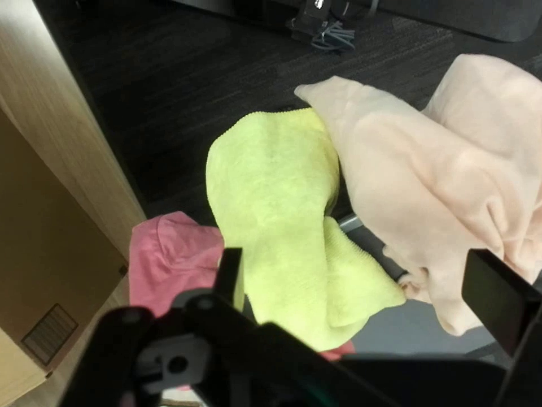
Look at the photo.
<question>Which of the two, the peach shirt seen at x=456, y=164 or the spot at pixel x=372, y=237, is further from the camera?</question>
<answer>Farther: the spot at pixel x=372, y=237</answer>
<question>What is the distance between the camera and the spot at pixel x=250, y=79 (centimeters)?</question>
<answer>It's 130.1 cm away.</answer>
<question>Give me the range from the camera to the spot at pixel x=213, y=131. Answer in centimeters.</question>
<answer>Somewhere near 134.9 cm.</answer>
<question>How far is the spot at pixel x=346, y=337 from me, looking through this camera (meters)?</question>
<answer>Looks like 0.305 m.</answer>
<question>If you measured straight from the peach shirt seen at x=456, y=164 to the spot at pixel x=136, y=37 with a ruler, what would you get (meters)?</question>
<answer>About 1.237 m, straight-line.</answer>
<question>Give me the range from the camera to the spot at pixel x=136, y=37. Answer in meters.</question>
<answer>Estimated at 1.264 m.</answer>
